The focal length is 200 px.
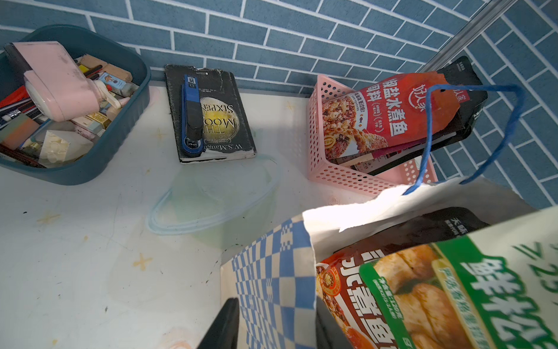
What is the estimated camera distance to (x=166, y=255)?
295 millimetres

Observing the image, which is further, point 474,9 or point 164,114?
point 474,9

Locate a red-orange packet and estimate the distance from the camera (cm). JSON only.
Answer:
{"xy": [393, 109], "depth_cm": 42.9}

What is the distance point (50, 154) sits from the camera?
26.2cm

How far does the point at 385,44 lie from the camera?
557 millimetres

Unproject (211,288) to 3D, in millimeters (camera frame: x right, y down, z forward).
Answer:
(-105, 168, 299)

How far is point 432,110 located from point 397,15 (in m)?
0.259

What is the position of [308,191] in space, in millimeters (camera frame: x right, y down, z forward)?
(65, 40, 452)

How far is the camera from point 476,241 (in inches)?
4.19

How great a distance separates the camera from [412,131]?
0.397 metres

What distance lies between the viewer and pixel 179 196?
0.339m

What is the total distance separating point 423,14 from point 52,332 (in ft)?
2.870

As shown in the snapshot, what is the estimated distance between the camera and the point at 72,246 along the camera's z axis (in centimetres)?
25.9

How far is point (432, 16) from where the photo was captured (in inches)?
20.90

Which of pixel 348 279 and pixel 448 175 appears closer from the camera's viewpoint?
pixel 348 279

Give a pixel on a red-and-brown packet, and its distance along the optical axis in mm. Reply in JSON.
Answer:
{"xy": [342, 283], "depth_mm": 188}

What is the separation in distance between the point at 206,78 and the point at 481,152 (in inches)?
30.50

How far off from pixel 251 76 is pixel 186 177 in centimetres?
29.5

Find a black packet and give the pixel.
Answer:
(441, 224)

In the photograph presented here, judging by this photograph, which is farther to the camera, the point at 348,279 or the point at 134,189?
the point at 134,189

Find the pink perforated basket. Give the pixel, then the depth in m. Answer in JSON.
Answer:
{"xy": [339, 178], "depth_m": 0.459}
